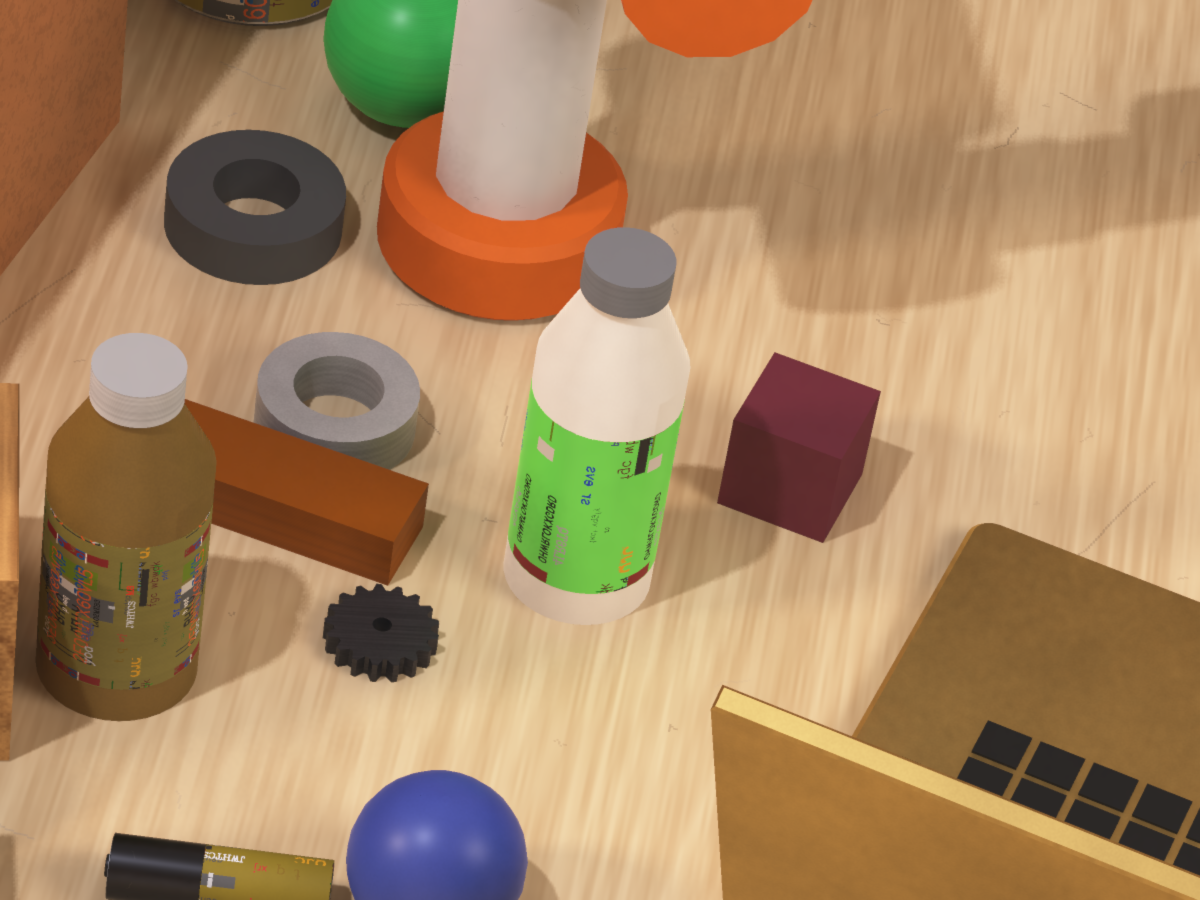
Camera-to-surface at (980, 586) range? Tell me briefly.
The camera depth at the surface at (980, 586) is 1.58 m.
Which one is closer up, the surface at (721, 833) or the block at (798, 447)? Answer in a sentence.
Comparing the surface at (721, 833) and the block at (798, 447), the smaller distance from the camera belongs to the surface at (721, 833).
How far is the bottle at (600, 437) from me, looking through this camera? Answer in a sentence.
Along the camera's viewing axis, the bottle at (600, 437) is 1.50 m out.
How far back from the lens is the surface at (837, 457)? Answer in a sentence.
The distance between the lens and the surface at (837, 457) is 1.58 m.
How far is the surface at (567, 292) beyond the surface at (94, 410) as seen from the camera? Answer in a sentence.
The difference in camera distance, the surface at (567, 292) minus the surface at (94, 410), is 0.23 m.
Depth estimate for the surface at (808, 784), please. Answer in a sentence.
Looking through the camera, the surface at (808, 784) is about 1.28 m away.
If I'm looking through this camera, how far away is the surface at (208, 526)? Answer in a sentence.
The range from the camera to the surface at (208, 526) is 1.47 m.
